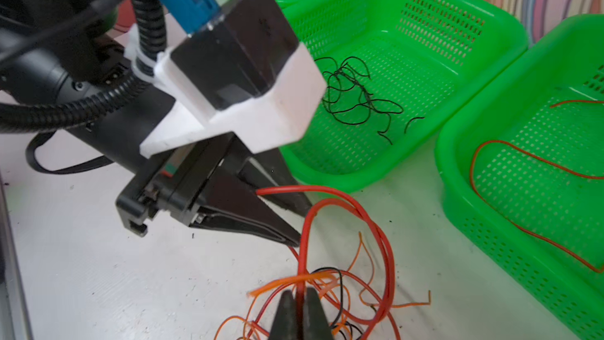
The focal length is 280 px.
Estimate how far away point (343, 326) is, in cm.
26.6
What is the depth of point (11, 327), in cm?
28.7
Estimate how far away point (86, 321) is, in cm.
28.5
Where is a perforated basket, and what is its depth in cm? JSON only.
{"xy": [577, 205], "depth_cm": 32.1}
